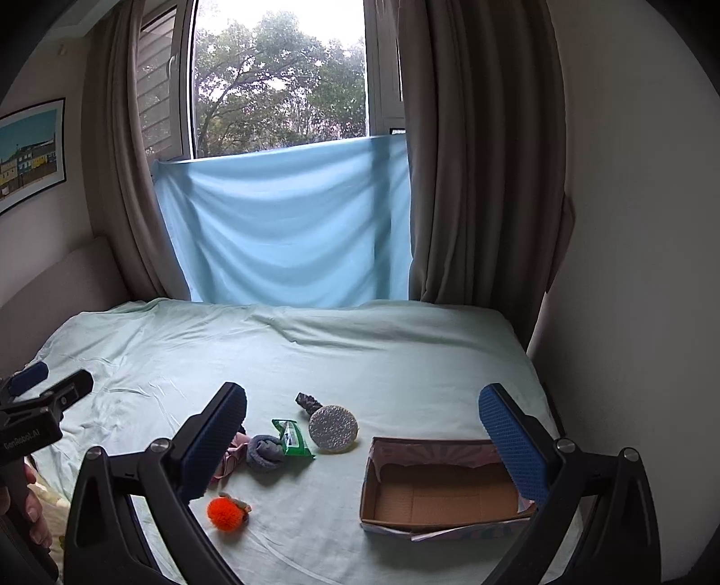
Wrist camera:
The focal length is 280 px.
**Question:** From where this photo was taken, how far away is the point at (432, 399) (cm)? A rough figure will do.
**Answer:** 64 cm

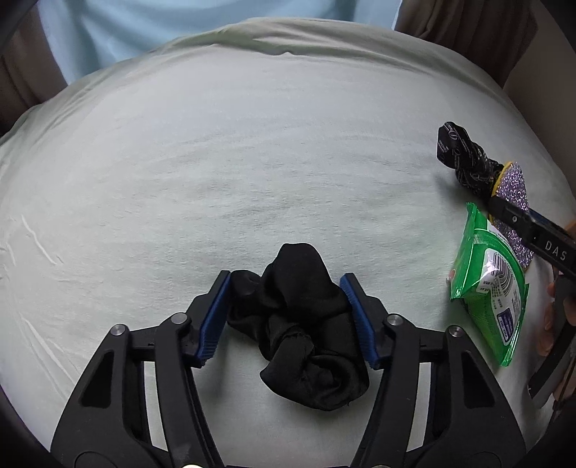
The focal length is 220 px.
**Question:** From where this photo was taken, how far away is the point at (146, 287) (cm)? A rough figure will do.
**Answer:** 11 cm

